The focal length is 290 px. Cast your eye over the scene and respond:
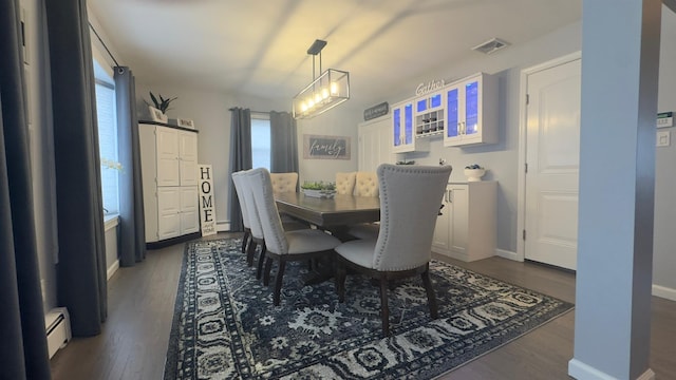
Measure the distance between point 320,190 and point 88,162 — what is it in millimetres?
1887

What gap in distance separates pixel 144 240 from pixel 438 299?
10.7 feet

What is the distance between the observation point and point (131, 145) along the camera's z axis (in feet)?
10.3

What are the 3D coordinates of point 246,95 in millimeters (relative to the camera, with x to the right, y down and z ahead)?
(-1613, -1669, 5059)

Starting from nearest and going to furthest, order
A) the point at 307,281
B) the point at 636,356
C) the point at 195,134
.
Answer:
1. the point at 636,356
2. the point at 307,281
3. the point at 195,134

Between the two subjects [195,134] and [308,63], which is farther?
[195,134]

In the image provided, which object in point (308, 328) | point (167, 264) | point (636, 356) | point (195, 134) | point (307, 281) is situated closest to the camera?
point (636, 356)

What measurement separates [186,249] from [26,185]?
2904mm

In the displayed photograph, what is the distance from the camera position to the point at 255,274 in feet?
9.09

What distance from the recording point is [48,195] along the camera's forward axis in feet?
5.55

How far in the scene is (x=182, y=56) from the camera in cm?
339

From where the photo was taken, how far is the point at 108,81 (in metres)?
3.10

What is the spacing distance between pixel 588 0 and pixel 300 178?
4.70m

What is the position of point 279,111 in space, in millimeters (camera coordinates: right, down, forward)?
(-1094, -1469, 5348)

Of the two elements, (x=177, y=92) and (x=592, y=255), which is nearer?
(x=592, y=255)

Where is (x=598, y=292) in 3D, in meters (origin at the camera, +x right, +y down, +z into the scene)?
(1.16, 0.46, 1.28)

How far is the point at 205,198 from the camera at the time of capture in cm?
472

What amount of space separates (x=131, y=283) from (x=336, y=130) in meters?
4.26

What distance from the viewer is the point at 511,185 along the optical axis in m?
3.30

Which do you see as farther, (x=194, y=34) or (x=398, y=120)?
(x=398, y=120)

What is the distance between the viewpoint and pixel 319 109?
3281mm

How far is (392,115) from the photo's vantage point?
185 inches

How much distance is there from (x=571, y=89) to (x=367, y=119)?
3.45 meters
